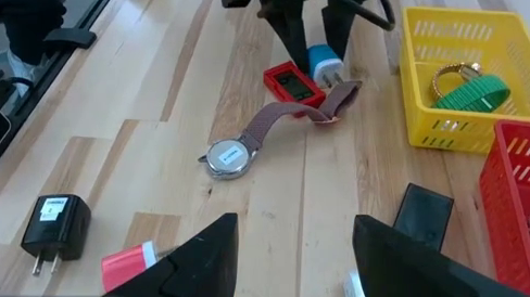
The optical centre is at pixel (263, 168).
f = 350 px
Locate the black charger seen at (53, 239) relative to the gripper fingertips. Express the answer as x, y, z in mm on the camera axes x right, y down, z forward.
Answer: [-151, 29, 126]
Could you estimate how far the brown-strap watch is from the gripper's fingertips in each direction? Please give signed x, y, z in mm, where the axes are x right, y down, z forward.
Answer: [-41, -25, 189]
